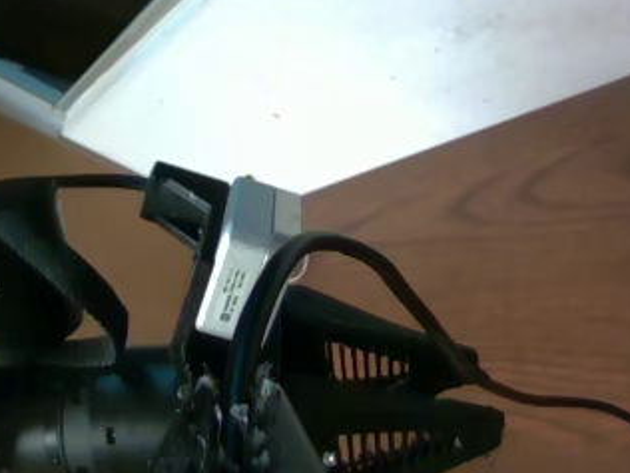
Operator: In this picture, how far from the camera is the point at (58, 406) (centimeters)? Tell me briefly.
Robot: The point at (58, 406) is at a depth of 23.1 centimeters.
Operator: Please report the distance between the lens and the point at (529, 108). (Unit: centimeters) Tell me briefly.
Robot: The point at (529, 108) sits 75.2 centimeters from the camera.
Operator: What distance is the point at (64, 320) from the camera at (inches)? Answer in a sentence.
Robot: The distance between the lens and the point at (64, 320) is 9.2 inches.
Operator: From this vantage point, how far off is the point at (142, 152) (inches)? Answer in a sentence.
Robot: From where the picture was taken, the point at (142, 152) is about 40.2 inches away.
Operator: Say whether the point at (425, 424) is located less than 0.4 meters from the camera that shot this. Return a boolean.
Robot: true
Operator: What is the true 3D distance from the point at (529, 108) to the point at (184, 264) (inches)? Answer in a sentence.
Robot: A straight line from the point at (529, 108) to the point at (184, 264) would be 24.4 inches long.
